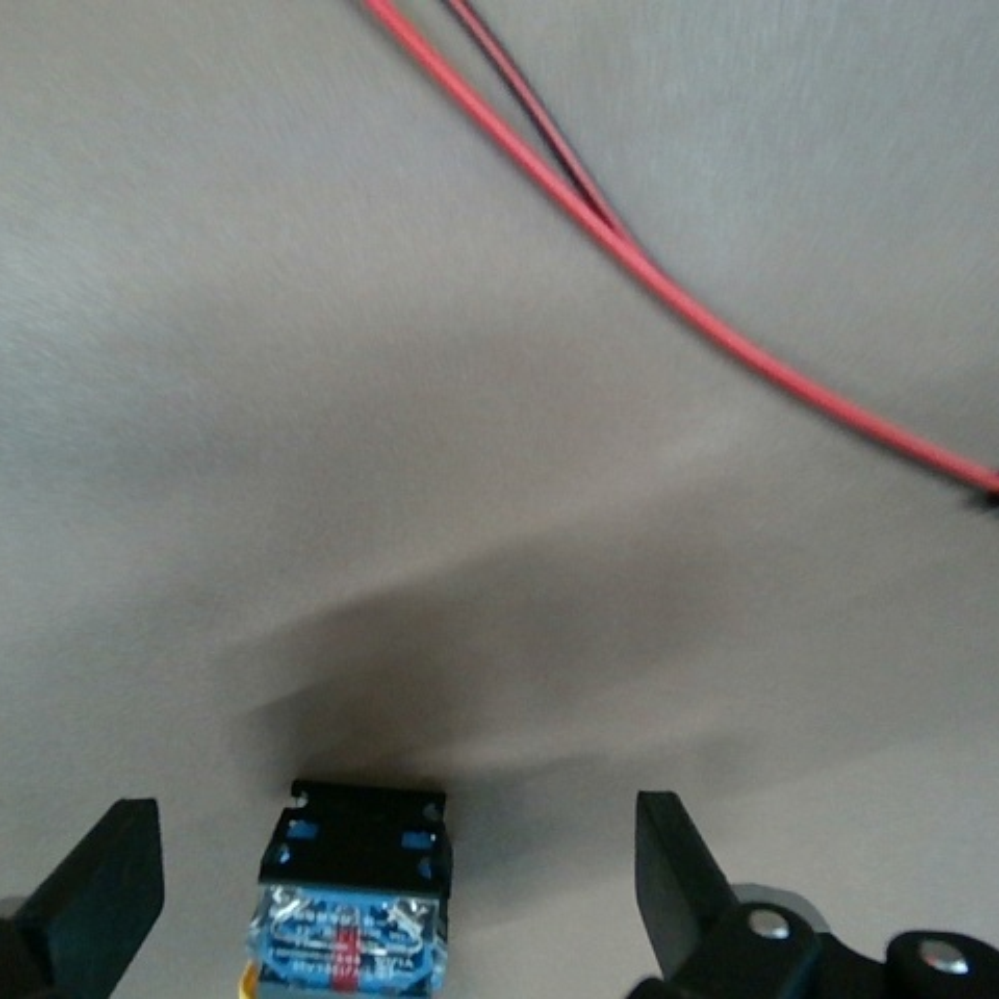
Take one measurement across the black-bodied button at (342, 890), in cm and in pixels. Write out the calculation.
Physical span ≈ 3.4 cm
Endpoints: (259, 886), (448, 897)
Span in the image = sqrt((448 - 259)^2 + (897 - 886)^2) = 189 px
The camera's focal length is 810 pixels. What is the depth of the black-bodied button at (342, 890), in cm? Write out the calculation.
Depth = focal length * physical span / span in the image = 810 * 3.4 / 189 = 14.6 cm
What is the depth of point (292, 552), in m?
0.149
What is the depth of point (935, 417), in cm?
13.7
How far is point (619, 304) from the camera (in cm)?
13.2
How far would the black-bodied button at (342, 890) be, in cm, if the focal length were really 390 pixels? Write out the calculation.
Depth = focal length * physical span / span in the image = 390 * 3.4 / 189 = 7.0 cm
